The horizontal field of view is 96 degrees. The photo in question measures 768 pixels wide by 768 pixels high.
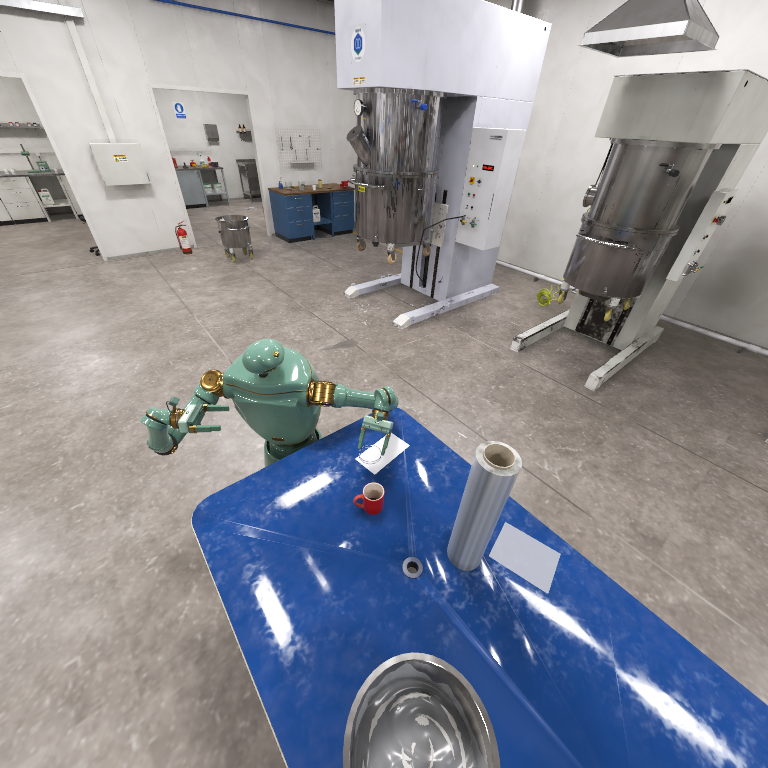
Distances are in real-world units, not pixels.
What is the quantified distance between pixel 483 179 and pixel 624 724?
4034mm

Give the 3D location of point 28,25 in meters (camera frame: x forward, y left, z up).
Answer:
(4.029, 4.163, 4.199)

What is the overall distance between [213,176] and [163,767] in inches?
439.61

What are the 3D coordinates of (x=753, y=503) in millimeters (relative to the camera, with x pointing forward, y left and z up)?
(2317, -2489, -805)

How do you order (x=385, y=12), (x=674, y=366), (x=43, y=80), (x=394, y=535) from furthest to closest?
(x=43, y=80)
(x=674, y=366)
(x=385, y=12)
(x=394, y=535)

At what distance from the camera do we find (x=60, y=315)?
13.233 ft

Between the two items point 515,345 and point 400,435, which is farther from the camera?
point 515,345

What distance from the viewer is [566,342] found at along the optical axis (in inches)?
156.06

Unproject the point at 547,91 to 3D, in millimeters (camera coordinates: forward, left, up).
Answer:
(4680, -2225, 3980)

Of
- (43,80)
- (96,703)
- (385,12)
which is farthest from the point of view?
(43,80)

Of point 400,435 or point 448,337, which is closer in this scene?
point 400,435

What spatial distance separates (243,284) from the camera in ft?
16.28

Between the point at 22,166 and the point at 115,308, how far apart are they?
6.12 m

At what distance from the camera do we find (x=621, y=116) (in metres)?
2.48

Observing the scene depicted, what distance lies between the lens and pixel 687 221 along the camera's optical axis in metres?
3.02

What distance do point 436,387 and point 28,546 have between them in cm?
291.8

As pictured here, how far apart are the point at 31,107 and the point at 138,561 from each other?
386.26 inches

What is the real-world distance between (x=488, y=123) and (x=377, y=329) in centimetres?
240.4

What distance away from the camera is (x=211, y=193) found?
8803mm

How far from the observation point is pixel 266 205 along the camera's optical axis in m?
6.62

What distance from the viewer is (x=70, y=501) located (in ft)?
7.04

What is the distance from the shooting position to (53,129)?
4.53 metres

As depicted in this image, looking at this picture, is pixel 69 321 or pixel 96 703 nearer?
pixel 96 703
